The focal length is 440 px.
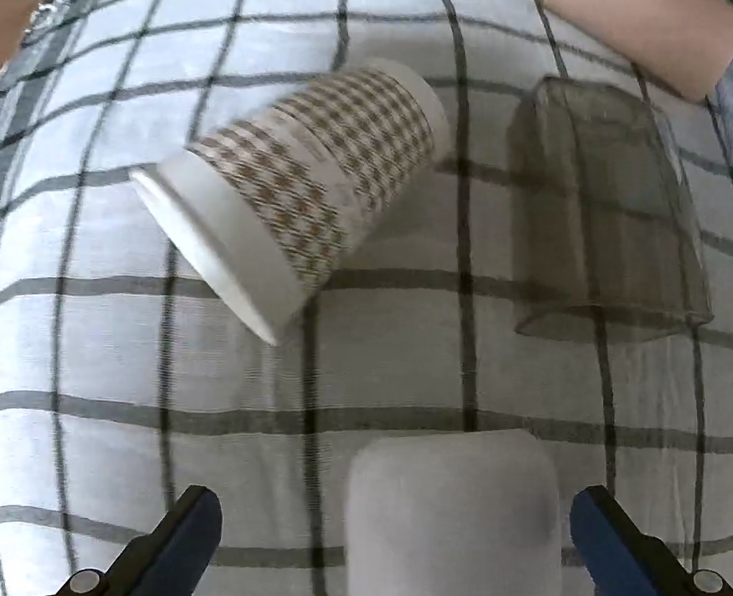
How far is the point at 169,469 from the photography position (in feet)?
0.503

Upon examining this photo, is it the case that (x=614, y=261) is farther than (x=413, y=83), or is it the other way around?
(x=413, y=83)

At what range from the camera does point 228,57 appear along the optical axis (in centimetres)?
20.1

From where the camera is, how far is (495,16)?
0.692ft

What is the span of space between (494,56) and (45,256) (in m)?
0.246

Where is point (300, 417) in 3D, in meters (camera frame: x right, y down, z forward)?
(-0.025, 0.044, 0.159)

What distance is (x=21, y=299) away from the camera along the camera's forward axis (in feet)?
0.558

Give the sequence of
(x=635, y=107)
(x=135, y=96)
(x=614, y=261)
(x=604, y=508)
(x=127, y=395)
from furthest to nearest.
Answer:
(x=135, y=96) > (x=127, y=395) > (x=635, y=107) > (x=614, y=261) > (x=604, y=508)

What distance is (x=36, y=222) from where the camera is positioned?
0.179m

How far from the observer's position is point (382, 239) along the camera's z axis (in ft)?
0.576

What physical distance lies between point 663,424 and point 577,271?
100 mm

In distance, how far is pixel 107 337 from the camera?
0.166 metres

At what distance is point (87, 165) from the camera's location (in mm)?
185

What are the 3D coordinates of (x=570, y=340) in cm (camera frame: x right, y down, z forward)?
(8.3, 1.6, 16.6)

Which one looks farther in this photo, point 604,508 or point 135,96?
point 135,96

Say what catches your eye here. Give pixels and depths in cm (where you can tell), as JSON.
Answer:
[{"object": "houndstooth paper cup", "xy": [297, 187], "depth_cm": 11.6}, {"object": "white cup", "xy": [453, 553]}, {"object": "smoky glass", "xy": [606, 209]}, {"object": "pink cup", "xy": [642, 26], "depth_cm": 17.0}, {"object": "checked cloth", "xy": [42, 338], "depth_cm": 16.6}]

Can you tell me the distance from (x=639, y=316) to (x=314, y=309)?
0.139 meters

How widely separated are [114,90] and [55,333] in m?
0.135
